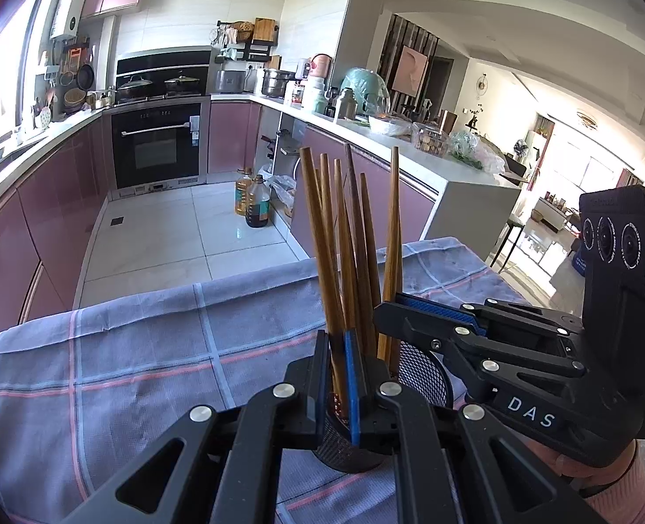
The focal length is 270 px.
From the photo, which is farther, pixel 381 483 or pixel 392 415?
pixel 381 483

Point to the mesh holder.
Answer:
(424, 376)

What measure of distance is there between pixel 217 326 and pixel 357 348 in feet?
0.69

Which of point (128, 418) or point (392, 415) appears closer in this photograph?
point (392, 415)

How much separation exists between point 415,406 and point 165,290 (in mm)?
291

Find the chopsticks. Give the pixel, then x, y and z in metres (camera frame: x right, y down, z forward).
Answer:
(350, 248), at (0.016, -0.008, 0.155)

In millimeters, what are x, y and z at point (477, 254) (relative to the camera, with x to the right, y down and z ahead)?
(640, -36, 986)

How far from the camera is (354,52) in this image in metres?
1.38

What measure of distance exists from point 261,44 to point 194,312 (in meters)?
2.81

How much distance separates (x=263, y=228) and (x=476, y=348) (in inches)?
70.43

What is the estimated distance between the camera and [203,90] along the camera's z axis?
1846mm

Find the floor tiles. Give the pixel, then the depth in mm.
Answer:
(174,231), 1600 mm

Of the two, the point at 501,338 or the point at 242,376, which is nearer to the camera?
the point at 501,338

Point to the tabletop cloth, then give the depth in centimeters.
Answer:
(135, 336), 22.4 centimeters

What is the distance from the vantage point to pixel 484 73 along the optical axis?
319.3cm

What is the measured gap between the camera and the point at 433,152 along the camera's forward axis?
0.88 m

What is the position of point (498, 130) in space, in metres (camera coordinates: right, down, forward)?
(3.510, -2.688, 4.116)

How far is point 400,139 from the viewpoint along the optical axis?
3.198ft

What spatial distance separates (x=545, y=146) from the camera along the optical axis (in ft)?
13.46

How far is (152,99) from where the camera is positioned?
1514mm

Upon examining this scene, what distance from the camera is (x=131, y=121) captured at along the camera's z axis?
148.3cm
